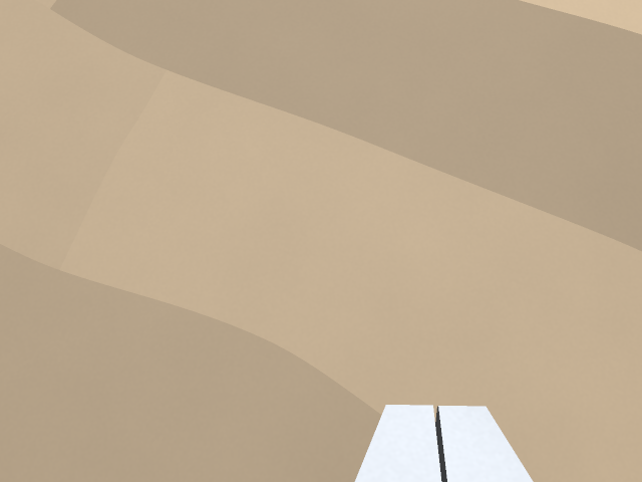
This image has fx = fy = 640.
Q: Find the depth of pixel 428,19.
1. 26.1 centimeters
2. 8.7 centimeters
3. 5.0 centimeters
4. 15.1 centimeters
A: 4. 15.1 centimeters
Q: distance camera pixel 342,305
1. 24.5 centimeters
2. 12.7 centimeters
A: 2. 12.7 centimeters
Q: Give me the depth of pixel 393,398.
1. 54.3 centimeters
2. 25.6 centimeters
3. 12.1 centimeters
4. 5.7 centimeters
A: 3. 12.1 centimeters
